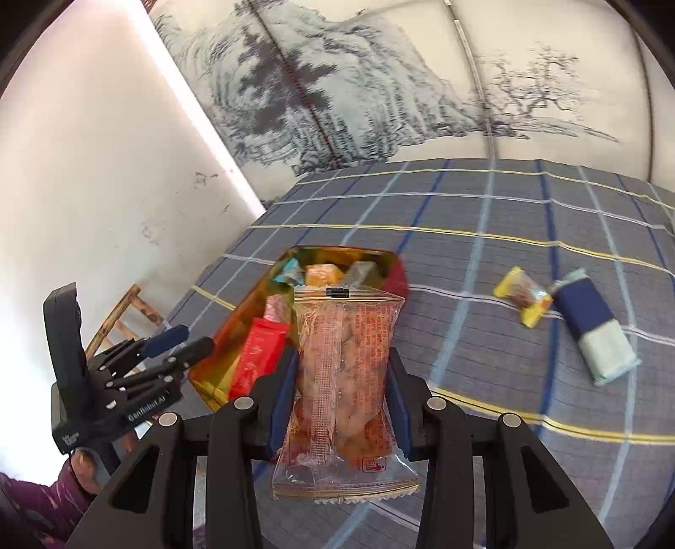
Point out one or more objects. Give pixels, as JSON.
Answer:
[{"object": "clear cracker packet", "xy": [341, 380]}]

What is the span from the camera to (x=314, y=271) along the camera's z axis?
325mm

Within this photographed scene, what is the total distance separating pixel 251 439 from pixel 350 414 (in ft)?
0.147

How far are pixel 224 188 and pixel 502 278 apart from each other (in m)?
1.170

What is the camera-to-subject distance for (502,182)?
37.2 centimetres

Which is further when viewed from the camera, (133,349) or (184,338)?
(184,338)

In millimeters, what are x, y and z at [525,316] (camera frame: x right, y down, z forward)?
(177, 28, 199)

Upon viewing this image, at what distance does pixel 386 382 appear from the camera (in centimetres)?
9.9

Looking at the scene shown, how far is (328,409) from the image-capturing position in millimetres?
96

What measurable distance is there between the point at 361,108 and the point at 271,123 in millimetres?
340

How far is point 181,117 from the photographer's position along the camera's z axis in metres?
0.800

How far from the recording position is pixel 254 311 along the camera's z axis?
33.7 cm

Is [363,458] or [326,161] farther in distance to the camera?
[326,161]

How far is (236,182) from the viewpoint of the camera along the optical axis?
109.6 cm

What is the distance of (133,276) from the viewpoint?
820 millimetres

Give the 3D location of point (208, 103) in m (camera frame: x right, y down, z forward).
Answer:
(-0.529, -0.746, 0.766)

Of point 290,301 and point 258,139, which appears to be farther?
point 258,139

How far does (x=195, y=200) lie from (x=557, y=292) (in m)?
1.216
